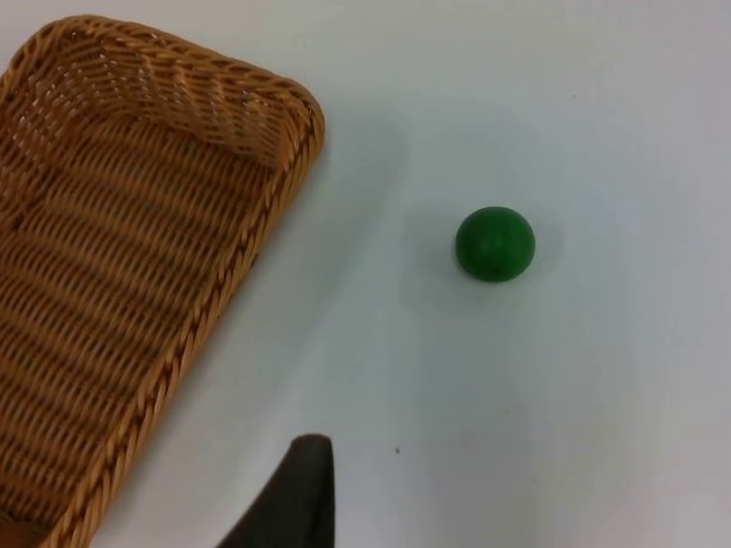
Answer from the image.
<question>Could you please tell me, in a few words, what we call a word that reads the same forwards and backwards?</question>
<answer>It's called a palindrome.</answer>
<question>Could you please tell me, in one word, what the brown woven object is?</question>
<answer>Basket</answer>
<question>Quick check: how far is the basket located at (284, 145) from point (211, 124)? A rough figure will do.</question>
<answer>62 millimetres</answer>
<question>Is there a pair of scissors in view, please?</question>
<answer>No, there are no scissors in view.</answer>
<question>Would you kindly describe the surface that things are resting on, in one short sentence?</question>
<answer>Things are resting on a plain, pale surface.</answer>
